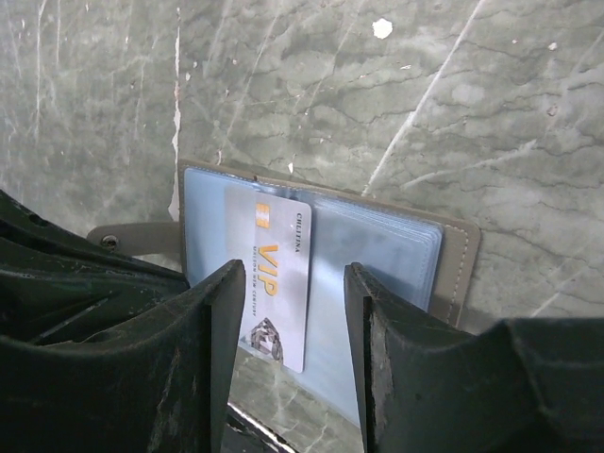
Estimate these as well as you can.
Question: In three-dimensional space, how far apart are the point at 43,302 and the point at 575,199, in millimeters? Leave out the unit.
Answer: 220

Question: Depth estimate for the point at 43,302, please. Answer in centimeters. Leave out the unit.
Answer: 17.3

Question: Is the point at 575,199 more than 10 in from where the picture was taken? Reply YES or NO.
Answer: NO.

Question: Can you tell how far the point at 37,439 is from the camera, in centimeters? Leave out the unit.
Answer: 4.2

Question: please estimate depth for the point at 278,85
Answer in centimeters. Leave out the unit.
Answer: 16.6

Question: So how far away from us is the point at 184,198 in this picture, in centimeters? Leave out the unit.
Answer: 21.4

